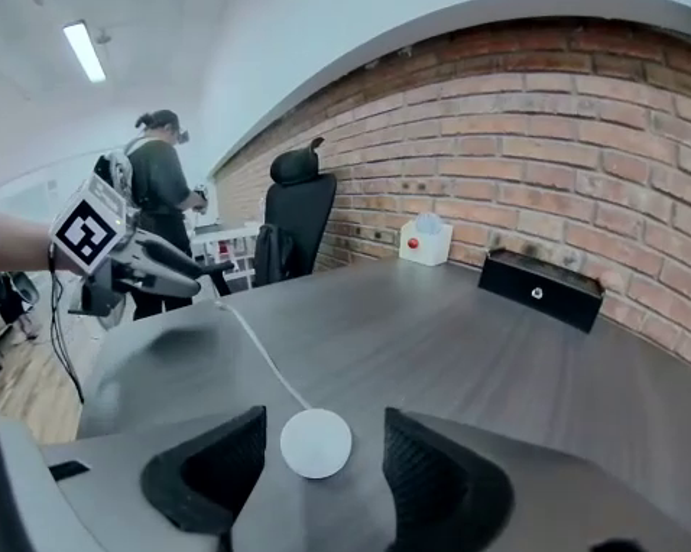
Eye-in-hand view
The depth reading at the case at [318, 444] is 13.1 centimeters.
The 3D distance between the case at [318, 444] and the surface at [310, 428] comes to 1.4 centimeters.
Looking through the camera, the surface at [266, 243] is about 83.7 centimeters away.
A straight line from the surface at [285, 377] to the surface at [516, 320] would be 38.0 centimeters long.
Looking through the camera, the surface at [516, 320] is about 32.6 centimeters away.
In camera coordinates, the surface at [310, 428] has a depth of 14.1 centimeters.
